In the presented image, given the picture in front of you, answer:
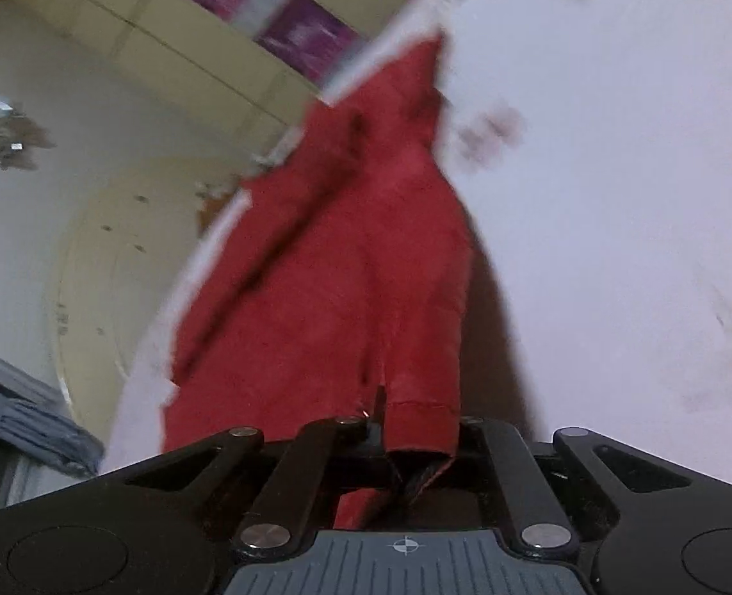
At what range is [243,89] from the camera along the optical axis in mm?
2519

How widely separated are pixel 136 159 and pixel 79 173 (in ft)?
1.16

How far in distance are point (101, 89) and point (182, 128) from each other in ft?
1.75

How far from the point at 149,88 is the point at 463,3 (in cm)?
255.0

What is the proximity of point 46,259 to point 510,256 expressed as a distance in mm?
1770

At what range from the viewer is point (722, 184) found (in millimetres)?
153

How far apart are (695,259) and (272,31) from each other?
264.9 centimetres

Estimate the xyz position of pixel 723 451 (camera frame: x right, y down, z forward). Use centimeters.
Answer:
(11.1, 5.0, 11.5)

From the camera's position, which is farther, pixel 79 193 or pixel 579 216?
pixel 79 193

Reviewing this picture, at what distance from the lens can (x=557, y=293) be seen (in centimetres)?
20.2

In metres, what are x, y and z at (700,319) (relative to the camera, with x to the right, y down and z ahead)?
(0.118, 0.008, 0.141)

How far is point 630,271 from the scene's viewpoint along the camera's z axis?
0.571 ft

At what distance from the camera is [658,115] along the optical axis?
0.20 meters

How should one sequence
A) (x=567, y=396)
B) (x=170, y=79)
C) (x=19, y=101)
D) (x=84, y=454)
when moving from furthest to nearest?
(x=170, y=79)
(x=19, y=101)
(x=84, y=454)
(x=567, y=396)

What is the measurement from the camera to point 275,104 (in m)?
2.59

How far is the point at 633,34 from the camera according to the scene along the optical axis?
0.755 ft

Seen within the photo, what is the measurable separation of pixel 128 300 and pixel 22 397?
54.1cm

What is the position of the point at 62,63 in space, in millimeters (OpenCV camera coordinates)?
(-1681, -1232, 2003)

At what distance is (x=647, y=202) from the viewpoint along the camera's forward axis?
18.2 cm

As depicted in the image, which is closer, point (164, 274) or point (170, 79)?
point (164, 274)

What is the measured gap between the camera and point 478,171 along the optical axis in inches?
11.71

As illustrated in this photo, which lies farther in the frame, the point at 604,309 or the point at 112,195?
the point at 112,195

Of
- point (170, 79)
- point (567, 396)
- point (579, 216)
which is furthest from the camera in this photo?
point (170, 79)
